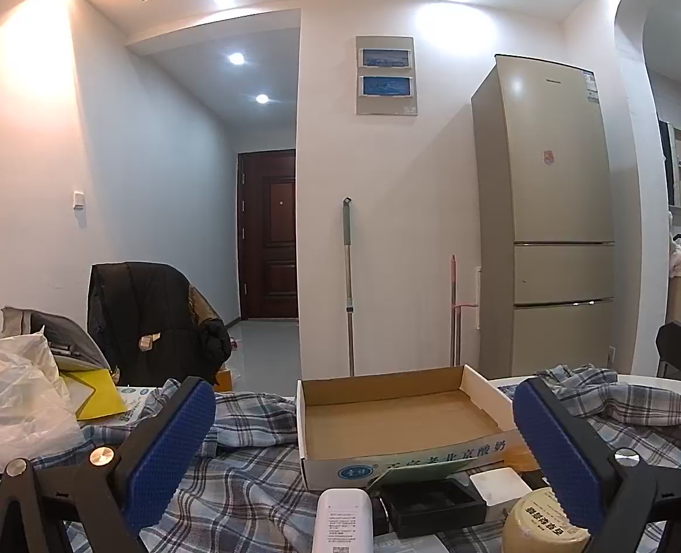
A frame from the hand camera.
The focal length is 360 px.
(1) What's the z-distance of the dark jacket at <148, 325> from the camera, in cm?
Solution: 135.1 cm
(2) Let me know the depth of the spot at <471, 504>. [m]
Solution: 0.213 m
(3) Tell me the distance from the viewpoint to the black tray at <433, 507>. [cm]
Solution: 22.3 cm
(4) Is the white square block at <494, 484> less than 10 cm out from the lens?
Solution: Nope
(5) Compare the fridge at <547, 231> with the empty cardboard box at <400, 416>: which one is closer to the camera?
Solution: The empty cardboard box
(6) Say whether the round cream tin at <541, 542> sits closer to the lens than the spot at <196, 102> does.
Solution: Yep
